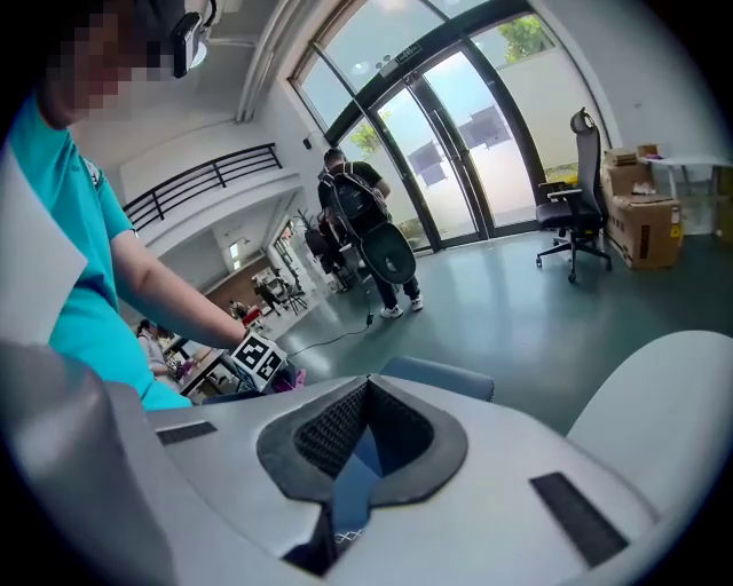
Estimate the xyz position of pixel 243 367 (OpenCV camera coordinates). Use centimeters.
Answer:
(-21.6, 13.0, 24.7)

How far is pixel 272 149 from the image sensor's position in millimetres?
2984

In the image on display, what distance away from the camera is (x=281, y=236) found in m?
5.685

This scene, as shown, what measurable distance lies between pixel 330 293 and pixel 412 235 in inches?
91.89

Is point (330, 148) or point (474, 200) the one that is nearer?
point (474, 200)

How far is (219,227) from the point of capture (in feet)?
9.796

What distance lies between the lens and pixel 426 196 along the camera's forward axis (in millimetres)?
2317

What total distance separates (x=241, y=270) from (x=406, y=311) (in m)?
6.869

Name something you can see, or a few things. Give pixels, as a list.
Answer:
- office chair [577, 223]
- person [375, 176]

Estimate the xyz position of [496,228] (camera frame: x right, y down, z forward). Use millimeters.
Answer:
(1734, -875, 1950)

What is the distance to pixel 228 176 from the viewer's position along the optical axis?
2493 millimetres

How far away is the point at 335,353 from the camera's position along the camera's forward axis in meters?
1.838

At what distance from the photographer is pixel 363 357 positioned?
60.43 inches

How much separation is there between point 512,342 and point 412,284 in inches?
39.20

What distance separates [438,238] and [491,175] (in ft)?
3.990

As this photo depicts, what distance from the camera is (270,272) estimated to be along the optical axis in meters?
6.610

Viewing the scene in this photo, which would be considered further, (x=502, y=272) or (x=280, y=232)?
(x=280, y=232)

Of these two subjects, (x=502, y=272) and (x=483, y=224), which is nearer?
(x=502, y=272)
